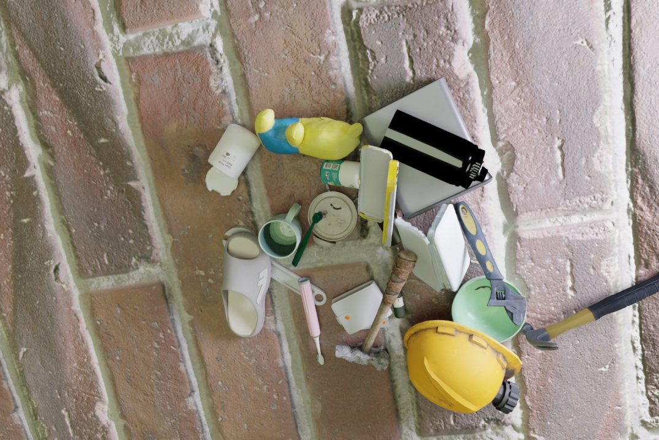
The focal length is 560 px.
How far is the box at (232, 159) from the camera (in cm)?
119.2
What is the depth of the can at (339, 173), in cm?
115.6
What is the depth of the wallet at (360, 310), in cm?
125.9
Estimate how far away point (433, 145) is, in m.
0.984
